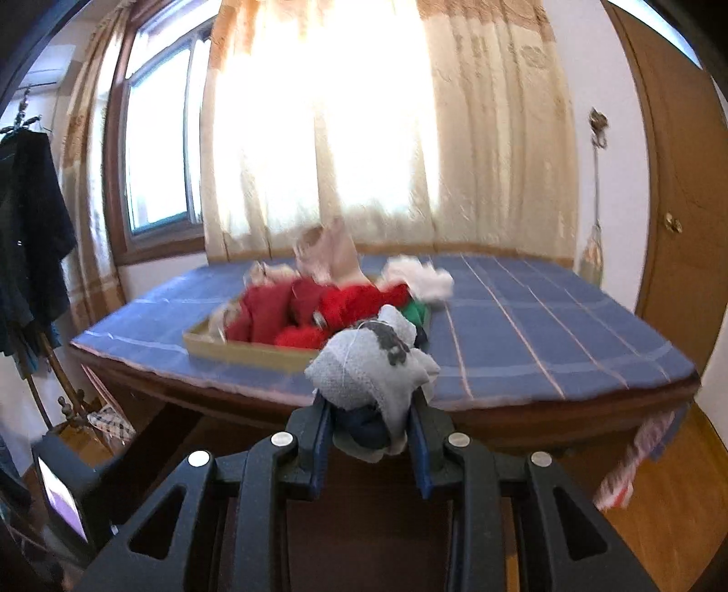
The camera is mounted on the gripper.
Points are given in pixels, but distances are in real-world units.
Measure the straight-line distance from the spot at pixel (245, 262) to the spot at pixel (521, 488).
About 869 mm.

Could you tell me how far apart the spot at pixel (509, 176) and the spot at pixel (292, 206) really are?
About 597 mm.

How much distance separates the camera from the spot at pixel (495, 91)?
About 481 mm.

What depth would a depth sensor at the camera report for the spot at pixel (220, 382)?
About 271 mm.

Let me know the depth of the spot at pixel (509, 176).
About 587 mm.

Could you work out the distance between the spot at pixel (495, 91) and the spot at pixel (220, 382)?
About 822 mm.

